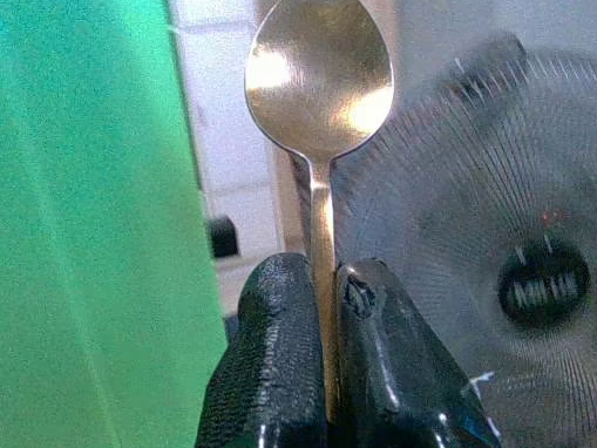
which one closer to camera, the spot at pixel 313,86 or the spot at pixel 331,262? The spot at pixel 331,262
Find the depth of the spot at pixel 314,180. 11.8cm
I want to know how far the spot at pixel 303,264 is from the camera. 9.1cm
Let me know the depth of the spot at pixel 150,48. 23.1cm
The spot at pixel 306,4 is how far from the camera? 12.5cm
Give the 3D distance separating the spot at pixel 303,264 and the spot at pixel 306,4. 7.3cm
